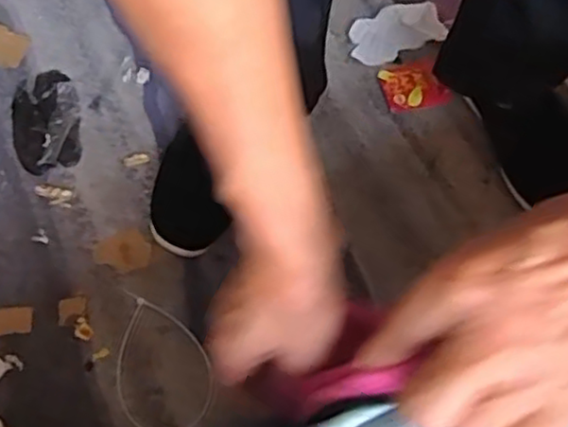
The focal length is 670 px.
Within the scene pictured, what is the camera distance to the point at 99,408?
0.675 meters

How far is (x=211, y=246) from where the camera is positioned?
0.741m

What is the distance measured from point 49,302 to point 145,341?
11.6 cm

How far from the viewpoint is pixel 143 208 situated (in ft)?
2.479

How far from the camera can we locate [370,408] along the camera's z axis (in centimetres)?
32.7

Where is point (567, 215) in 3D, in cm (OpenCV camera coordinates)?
(10.9, 0.0, 28.1)

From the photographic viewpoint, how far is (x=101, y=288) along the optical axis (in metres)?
0.723

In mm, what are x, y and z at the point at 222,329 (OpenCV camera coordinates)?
(-35, 62, 366)

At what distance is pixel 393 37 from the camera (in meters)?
0.862

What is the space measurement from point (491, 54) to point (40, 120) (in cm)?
52.0

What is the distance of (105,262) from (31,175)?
0.146 metres

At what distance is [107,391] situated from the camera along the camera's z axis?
2.236ft

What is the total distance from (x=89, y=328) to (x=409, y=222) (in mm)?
372

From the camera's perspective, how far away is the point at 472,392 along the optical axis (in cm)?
27.9

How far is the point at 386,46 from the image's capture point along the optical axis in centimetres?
85.9

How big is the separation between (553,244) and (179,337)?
0.496 metres

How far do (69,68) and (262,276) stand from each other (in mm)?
593

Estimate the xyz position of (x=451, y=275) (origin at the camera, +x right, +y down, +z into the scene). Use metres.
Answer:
(0.064, 0.024, 0.279)
